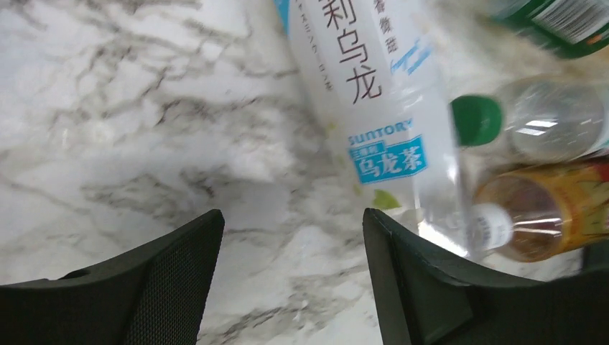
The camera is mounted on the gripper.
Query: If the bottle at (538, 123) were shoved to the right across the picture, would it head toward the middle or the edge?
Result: the edge
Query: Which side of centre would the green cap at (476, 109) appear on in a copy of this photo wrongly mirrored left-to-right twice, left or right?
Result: right
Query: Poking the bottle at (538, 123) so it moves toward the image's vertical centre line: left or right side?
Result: right
